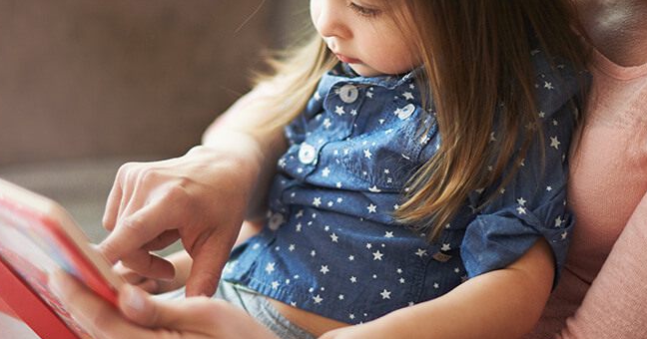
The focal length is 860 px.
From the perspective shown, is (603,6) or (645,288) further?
(603,6)

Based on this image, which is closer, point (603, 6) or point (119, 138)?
point (603, 6)

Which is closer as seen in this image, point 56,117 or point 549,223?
point 549,223

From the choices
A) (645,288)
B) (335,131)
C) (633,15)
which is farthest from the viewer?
(335,131)

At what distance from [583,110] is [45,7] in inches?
37.3

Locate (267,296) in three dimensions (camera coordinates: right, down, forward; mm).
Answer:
(-57, 128, 866)

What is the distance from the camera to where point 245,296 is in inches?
35.6

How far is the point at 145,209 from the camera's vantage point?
29.1 inches

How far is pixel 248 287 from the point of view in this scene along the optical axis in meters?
0.89

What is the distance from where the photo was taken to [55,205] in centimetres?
50

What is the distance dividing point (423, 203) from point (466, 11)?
0.17 metres

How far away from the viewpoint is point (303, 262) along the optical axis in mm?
848

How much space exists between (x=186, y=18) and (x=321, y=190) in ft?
2.18

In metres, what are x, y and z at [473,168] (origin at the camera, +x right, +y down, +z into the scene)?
(0.13, 0.00, 0.74)

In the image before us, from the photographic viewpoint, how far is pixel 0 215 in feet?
1.78

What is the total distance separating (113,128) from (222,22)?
0.84 feet

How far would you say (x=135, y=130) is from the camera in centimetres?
147

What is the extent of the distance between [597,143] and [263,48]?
852mm

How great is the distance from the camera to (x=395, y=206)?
0.80 m

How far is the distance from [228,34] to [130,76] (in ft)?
0.58

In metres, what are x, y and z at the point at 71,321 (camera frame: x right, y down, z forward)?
(-0.20, 0.12, 0.70)

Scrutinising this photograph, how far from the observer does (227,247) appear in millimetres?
799

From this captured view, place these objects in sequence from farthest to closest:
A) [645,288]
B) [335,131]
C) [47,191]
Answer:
[47,191] → [335,131] → [645,288]
